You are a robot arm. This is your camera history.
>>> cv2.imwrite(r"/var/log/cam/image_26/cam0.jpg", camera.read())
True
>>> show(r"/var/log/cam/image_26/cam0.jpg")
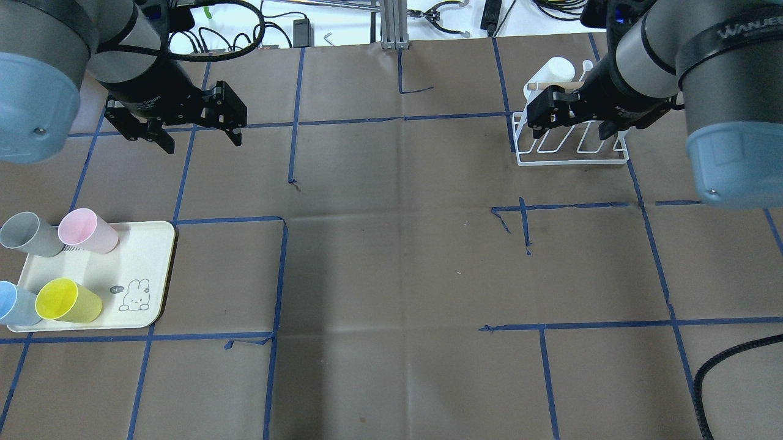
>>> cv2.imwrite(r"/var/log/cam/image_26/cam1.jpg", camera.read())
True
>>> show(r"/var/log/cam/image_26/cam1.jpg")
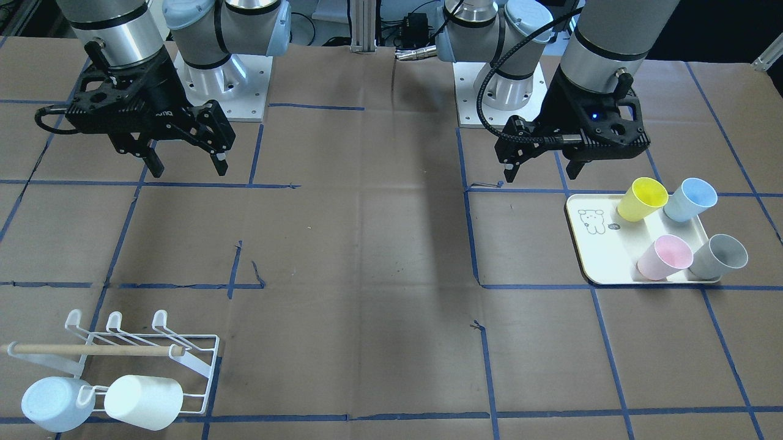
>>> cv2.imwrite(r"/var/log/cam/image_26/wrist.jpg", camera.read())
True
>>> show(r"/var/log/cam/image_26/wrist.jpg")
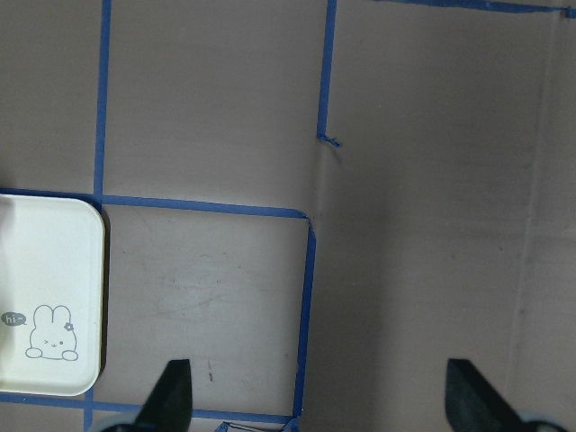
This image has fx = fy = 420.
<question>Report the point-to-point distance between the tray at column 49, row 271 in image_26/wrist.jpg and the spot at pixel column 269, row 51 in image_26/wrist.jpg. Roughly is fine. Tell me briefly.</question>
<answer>approx 34 cm</answer>
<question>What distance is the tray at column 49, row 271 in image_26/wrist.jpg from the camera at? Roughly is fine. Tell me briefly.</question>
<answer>I'd estimate 47 cm.</answer>
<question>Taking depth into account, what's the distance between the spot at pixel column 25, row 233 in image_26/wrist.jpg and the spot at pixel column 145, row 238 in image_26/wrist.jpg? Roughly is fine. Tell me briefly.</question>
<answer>About 13 cm.</answer>
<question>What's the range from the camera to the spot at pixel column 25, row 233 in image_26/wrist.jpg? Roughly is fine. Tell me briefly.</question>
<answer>Looks like 46 cm.</answer>
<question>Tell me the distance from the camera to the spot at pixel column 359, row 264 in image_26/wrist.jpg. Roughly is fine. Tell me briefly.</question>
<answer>The depth is 47 cm.</answer>
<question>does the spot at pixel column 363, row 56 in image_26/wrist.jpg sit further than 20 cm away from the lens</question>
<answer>Yep.</answer>
